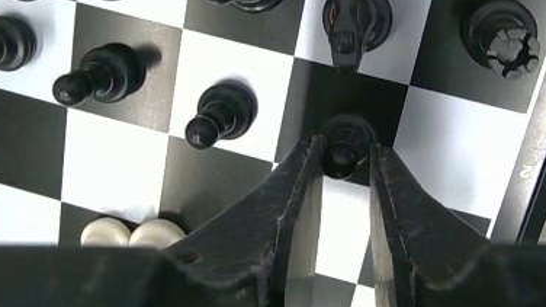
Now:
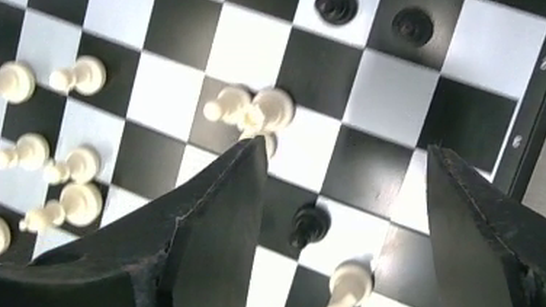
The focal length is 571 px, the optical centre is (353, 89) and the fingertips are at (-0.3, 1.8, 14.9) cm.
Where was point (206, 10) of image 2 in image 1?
[46, 119]
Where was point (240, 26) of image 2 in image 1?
[97, 140]
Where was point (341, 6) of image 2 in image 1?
[233, 110]
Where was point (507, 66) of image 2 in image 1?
[473, 178]
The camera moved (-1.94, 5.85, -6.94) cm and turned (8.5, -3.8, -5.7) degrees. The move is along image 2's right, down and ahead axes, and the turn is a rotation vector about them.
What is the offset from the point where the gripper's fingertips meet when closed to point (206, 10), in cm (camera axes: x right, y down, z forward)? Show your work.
Same point in image 1: (46, 119)
Lens distortion: small
Without the rotation = (46, 119) rotated by (-8.5, 3.8, 5.7) degrees = (84, 174)
Disparity in y = 174 − 10 = 164 px
Pixels from centre = 174 − 89 = 85 px
Depth = (focal length × move down − pixels from centre × move ahead) / disparity = (571 × 5.85 − 85 × (-6.94)) / 164 = (3340.35 − (-589.9)) / 164 = 3930.25 / 164 = 24.0 cm
Right of the camera = (x − centre x) × depth / focal length = (206 − 353) × 24.0 / 571 = -6.2 cm
Down from the camera = (y − centre y) × depth / focal length = (10 − 89) × 24.0 / 571 = -3.3 cm
Offset = (right, down, depth) − fingertips = (-6.2, -3.3, 24.0) − (-0.3, 1.8, 14.9) = (-5.9, -5.1, 9.1) cm
Between the fingers? no
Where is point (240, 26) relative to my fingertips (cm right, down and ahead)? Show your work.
Same point in image 1: (97, 140)
Lens distortion: small
Without the rotation = (97, 140) rotated by (-8.5, 3.8, 5.7) degrees = (129, 200)
Disparity in y = 200 − 26 = 174 px
Pixels from centre = 200 − 89 = 111 px
Depth = (focal length × move down − pixels from centre × move ahead) / disparity = (571 × 5.85 − 111 × (-6.94)) / 174 = (3340.35 − (-770.34)) / 174 = 4110.69 / 174 = 23.6 cm
Right of the camera = (x − centre x) × depth / focal length = (240 − 353) × 23.6 / 571 = -4.7 cm
Down from the camera = (y − centre y) × depth / focal length = (26 − 89) × 23.6 / 571 = -2.6 cm
Offset = (right, down, depth) − fingertips = (-4.7, -2.6, 23.6) − (-0.3, 1.8, 14.9) = (-4.4, -4.4, 8.7) cm
Between the fingers? no
